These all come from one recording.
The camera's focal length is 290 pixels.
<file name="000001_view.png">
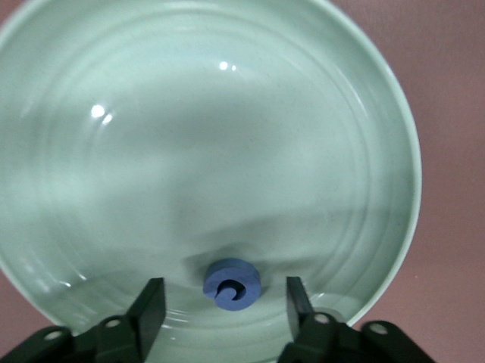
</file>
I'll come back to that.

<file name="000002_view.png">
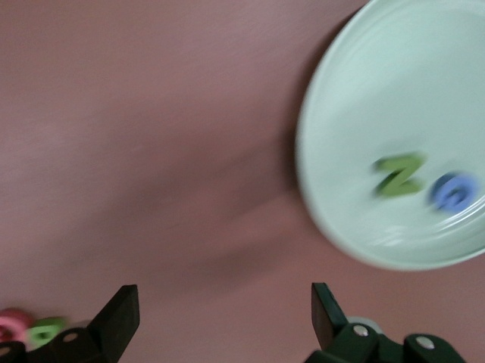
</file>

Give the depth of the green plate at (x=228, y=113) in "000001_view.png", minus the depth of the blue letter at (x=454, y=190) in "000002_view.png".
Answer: -83 mm.
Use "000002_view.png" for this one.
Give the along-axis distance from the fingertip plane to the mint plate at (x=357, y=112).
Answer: 48 mm.
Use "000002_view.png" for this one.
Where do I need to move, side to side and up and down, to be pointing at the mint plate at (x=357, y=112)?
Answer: Right 89 mm, up 103 mm.
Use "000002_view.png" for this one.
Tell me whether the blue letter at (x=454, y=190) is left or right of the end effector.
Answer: Right.
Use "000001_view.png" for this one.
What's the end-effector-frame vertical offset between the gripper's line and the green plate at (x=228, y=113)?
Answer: Up 94 mm.
